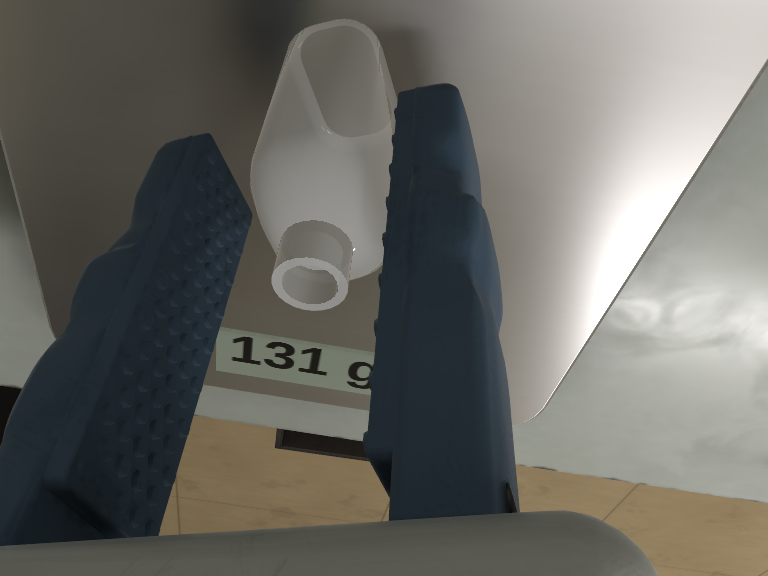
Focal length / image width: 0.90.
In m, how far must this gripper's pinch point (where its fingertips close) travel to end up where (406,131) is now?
0.02

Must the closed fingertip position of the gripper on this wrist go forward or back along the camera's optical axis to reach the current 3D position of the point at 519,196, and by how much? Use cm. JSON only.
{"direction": "forward", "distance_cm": 4.1}

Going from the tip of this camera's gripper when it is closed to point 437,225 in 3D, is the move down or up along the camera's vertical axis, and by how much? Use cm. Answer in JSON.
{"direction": "down", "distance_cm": 2.0}

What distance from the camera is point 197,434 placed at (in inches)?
69.03

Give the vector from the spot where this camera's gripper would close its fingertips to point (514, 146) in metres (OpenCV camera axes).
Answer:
(0.026, -0.005, 0.030)

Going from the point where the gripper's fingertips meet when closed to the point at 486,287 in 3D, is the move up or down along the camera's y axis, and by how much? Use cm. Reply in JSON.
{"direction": "down", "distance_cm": 2.8}

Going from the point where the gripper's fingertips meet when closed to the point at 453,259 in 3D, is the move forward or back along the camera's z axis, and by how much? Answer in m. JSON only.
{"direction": "back", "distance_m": 0.042}

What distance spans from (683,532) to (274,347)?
208.0 cm

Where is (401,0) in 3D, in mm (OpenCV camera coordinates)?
(4, -58, 140)

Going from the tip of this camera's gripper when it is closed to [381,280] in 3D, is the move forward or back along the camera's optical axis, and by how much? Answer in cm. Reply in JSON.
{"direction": "back", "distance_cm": 4.1}

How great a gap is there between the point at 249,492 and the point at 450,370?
2011 millimetres

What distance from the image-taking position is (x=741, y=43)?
0.14 m

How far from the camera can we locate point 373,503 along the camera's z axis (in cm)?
196.7

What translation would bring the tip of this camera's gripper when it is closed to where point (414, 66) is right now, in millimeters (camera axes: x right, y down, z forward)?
(2, -20, 17)

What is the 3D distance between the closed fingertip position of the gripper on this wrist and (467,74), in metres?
0.03

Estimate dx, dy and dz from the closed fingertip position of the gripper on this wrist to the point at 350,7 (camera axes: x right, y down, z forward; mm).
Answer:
(-12, -29, 8)

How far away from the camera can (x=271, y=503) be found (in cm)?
200.8

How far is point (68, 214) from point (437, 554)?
167 millimetres

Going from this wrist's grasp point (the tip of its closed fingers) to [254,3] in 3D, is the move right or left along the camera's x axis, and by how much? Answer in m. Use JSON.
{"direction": "left", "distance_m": 0.031}

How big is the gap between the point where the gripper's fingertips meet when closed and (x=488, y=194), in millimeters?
47
